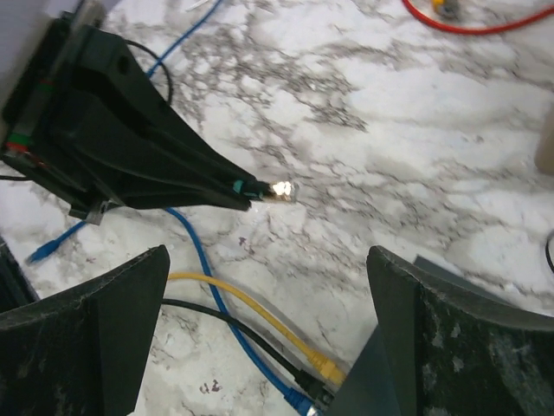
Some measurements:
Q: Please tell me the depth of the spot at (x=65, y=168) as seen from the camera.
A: 14.5cm
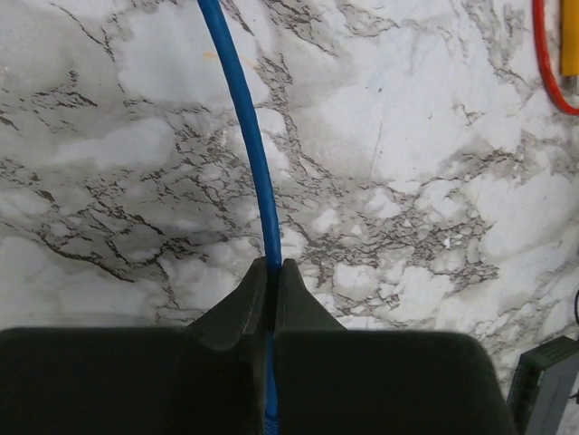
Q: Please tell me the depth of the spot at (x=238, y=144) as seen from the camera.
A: 15.4cm
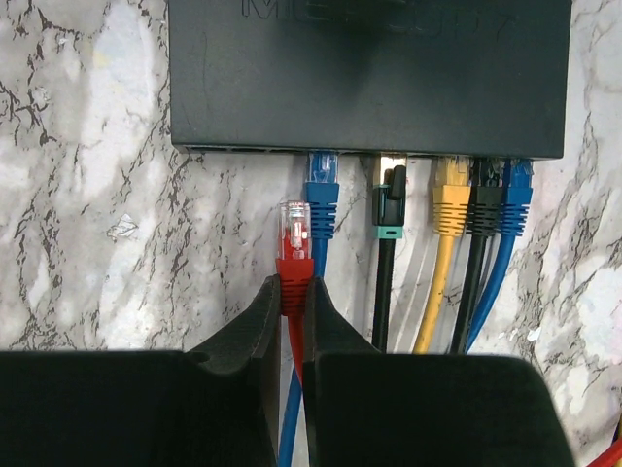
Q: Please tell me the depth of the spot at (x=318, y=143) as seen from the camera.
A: 13.8cm
